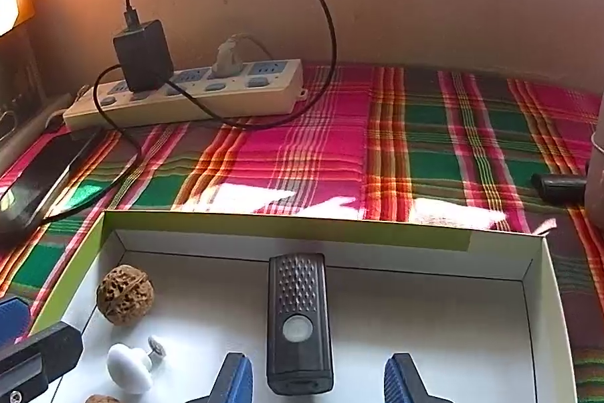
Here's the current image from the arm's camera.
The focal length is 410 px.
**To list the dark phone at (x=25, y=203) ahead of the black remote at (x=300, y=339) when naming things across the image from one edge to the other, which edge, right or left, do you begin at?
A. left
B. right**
A

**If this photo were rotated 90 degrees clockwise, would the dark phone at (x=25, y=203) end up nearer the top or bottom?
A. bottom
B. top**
B

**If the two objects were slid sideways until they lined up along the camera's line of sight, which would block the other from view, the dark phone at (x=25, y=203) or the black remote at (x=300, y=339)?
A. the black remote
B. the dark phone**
A

